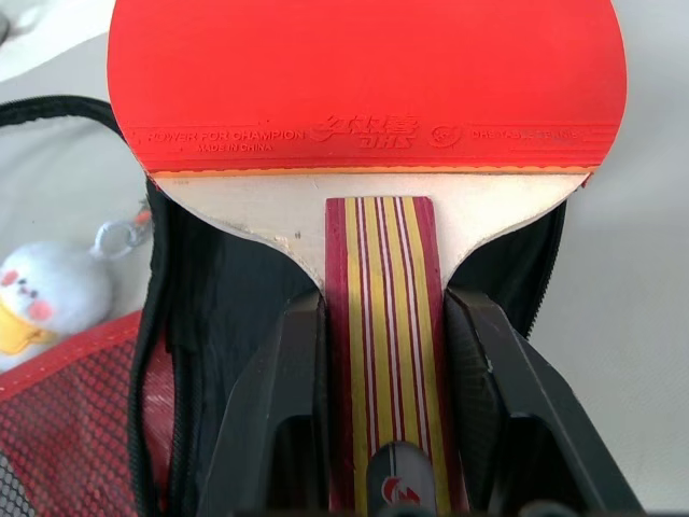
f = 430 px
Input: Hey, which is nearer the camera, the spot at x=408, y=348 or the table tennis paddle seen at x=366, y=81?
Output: the spot at x=408, y=348
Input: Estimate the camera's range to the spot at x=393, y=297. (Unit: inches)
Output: around 3.3 in
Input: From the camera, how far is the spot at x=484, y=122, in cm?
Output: around 10.7 cm
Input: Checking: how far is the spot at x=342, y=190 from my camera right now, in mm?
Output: around 104 mm
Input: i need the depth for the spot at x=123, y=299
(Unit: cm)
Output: around 21.2 cm
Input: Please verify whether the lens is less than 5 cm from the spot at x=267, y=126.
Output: no
